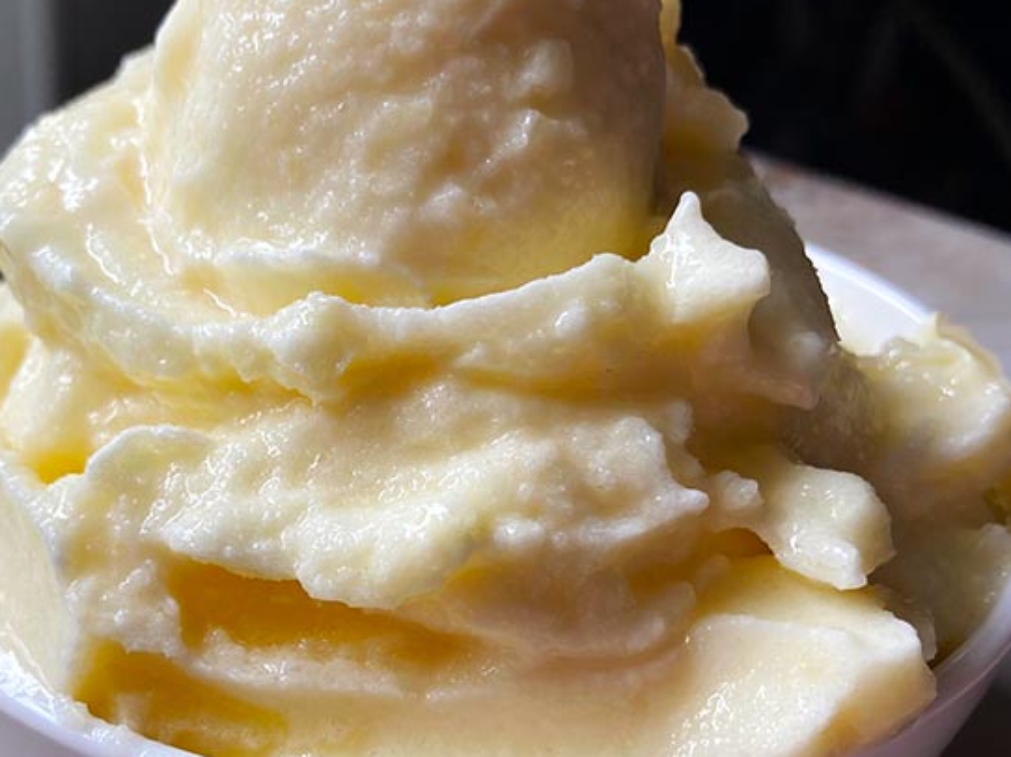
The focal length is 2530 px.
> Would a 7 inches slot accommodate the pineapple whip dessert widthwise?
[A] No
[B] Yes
[B]
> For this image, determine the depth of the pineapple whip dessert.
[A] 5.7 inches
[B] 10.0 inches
[B]
